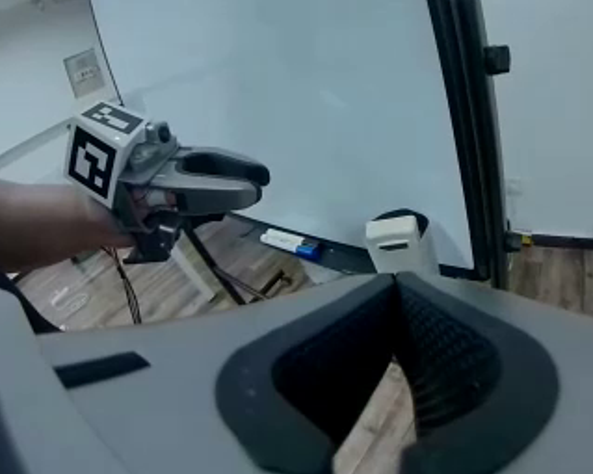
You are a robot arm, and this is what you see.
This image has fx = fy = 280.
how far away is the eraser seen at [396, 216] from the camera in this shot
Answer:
approximately 11.8 in
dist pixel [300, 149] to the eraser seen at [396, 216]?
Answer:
approximately 6.8 in
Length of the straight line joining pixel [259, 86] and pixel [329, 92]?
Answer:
approximately 5.1 in
